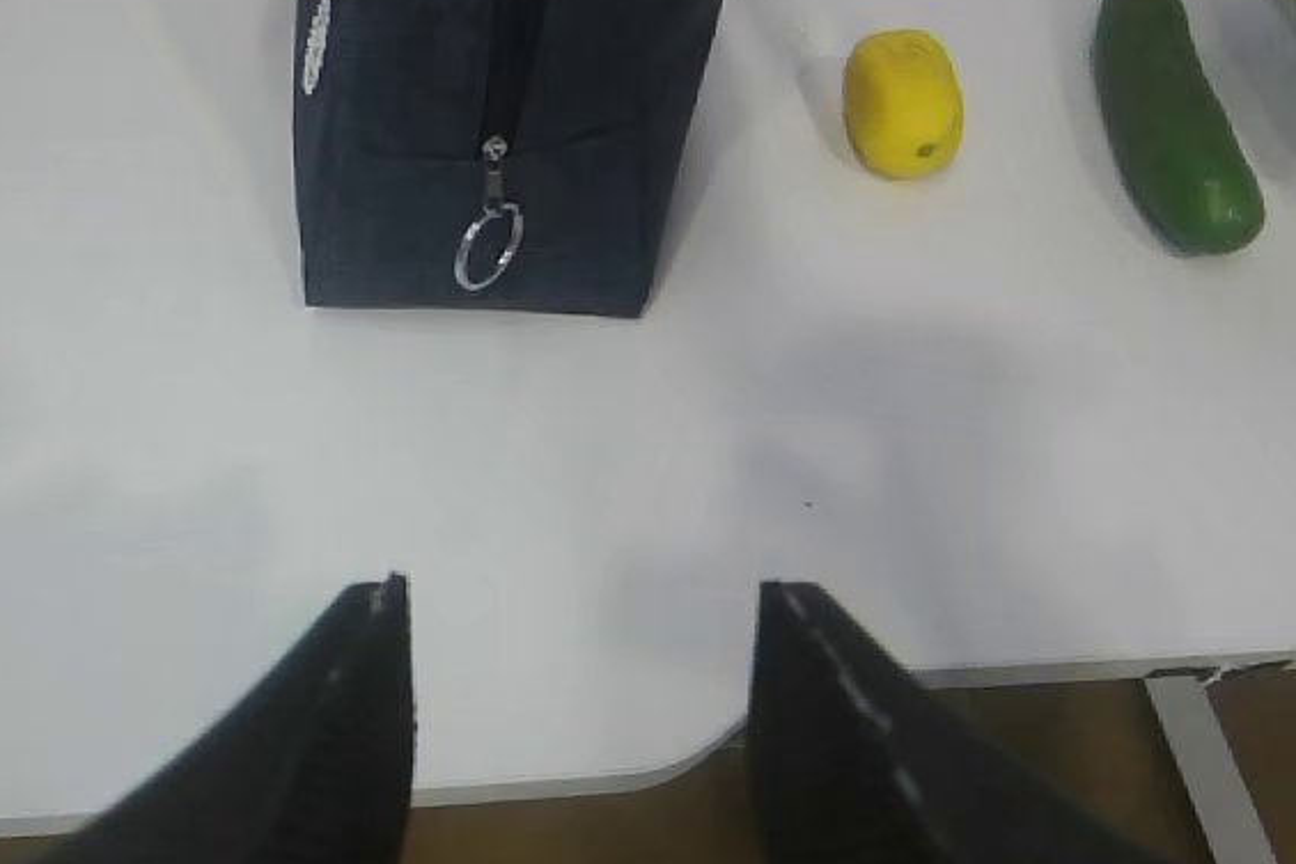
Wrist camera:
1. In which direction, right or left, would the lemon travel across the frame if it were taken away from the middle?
right
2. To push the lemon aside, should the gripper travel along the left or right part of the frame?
right
